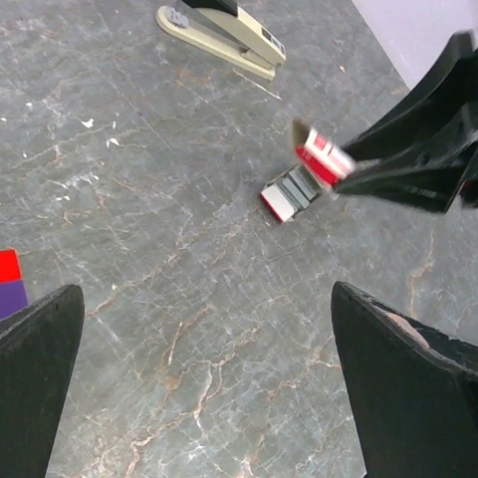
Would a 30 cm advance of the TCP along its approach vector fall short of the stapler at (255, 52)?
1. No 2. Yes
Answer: 2
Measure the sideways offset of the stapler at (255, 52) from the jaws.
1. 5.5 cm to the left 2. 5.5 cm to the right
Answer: 2
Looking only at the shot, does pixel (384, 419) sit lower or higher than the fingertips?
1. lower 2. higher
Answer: 1
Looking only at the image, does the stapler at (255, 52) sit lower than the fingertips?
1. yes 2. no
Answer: 2
